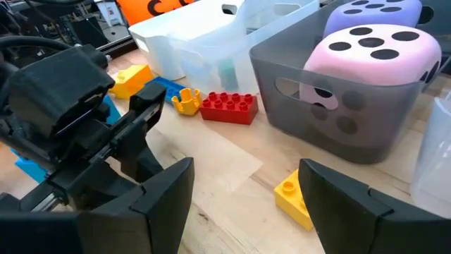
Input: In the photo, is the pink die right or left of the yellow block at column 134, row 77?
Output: right
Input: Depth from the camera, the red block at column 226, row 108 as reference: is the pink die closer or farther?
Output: closer
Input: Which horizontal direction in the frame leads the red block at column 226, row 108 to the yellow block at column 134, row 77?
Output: left
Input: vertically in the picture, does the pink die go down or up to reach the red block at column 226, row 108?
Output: down
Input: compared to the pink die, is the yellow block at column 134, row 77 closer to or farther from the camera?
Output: farther
